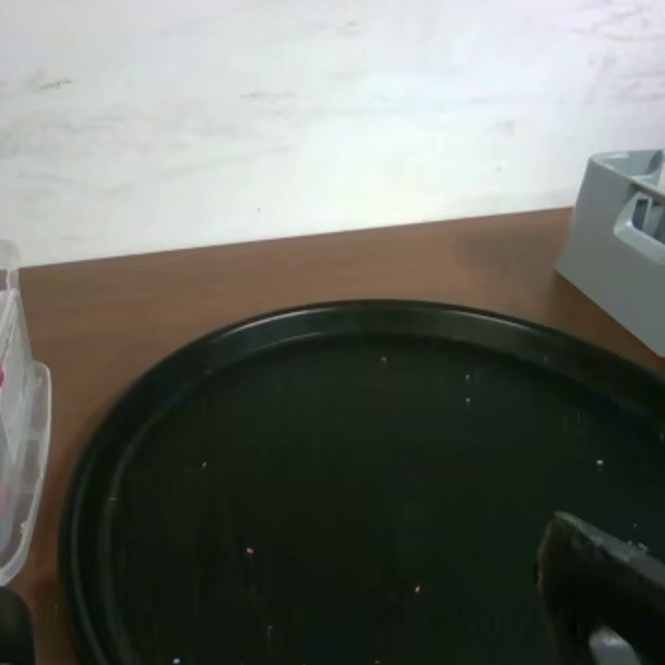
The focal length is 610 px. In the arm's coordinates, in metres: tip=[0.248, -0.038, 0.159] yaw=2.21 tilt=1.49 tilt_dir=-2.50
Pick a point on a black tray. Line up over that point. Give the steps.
Black tray: pixel (327, 474)
Spot straight below the gripper: below the image
Gap right in the image ≈ 0.036 m
Gap up in the image ≈ 0.190 m
Image right, in the arm's axes = (cos(yaw), sin(yaw)) = (cos(2.21), sin(2.21)) = (-0.597, 0.803)
Image up, in the arm's axes = (-sin(yaw), cos(yaw)) = (-0.803, -0.597)
Move = gap right * image right + gap up * image up = 0.036 * (-0.597, 0.803) + 0.190 * (-0.803, -0.597) = (-0.174, -0.085) m
Goal = tip + move = (0.248, -0.038) + (-0.174, -0.085) = (0.074, -0.123) m
Length of the move = sqrt((-0.174)^2 + (-0.085)^2) = 0.194 m
Lined up to begin with (within 0.02 m)? 0.194 >= 0.02, so no
